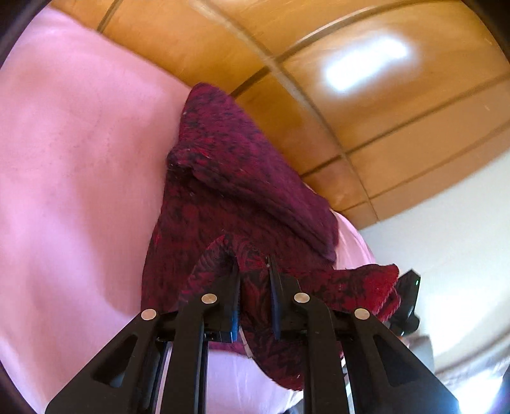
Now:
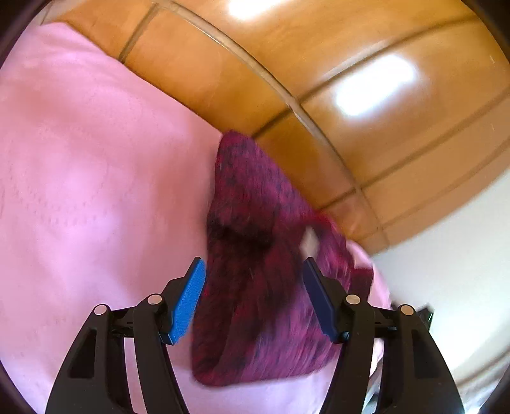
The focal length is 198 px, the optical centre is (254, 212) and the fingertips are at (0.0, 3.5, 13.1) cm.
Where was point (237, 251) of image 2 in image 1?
[196, 195]
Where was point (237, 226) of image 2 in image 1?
[195, 167]
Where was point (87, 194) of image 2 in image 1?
[46, 141]
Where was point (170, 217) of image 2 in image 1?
[127, 161]
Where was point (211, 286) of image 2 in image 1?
[163, 230]
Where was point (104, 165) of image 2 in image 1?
[67, 116]
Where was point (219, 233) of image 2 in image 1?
[179, 177]
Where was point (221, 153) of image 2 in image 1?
[188, 102]
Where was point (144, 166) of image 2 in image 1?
[106, 115]
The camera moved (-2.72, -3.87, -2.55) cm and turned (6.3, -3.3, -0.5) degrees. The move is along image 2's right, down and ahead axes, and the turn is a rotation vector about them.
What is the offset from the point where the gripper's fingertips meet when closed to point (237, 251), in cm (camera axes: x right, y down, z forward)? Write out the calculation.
In image 1: (196, 195)
Lens distortion: small
Without the rotation = (196, 195) rotated by (-6.3, 3.3, 0.5) degrees = (208, 216)
Parallax in y = 216 − 251 = -35 px
Pixels from centre = 216 − 212 = 4 px
Depth = (focal length × move down − pixels from centre × move ahead) / parallax = (198 × (-3.87) − 4 × (-2.55)) / (-35) = (-766.26 − (-10.2)) / (-35) = -756.06 / (-35) = 21.6 cm
Right of the camera = (x − centre x) × depth / focal length = (237 − 254) × 21.6 / 198 = -1.9 cm
Down from the camera = (y − centre y) × depth / focal length = (251 − 212) × 21.6 / 198 = 4.3 cm
From the fingertips = (right, down, depth) − fingertips = (-1.9, 4.3, 21.6) − (0.0, 3.5, 13.1) = (-1.9, 0.8, 8.5) cm
Between the fingers? no
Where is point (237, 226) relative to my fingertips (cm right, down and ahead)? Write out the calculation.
In image 1: (195, 167)
Lens distortion: small
Without the rotation = (195, 167) rotated by (-6.3, 3.3, 0.5) degrees = (208, 189)
Parallax in y = 189 − 226 = -37 px
Pixels from centre = 189 − 212 = -23 px
Depth = (focal length × move down − pixels from centre × move ahead) / parallax = (198 × (-3.87) − (-23) × (-2.55)) / (-37) = (-766.26 − 58.65) / (-37) = -824.91 / (-37) = 22.3 cm
Right of the camera = (x − centre x) × depth / focal length = (237 − 254) × 22.3 / 198 = -1.9 cm
Down from the camera = (y − centre y) × depth / focal length = (226 − 212) × 22.3 / 198 = 1.6 cm
From the fingertips = (right, down, depth) − fingertips = (-1.9, 1.6, 22.3) − (0.0, 3.5, 13.1) = (-1.9, -1.9, 9.2) cm
Between the fingers? no
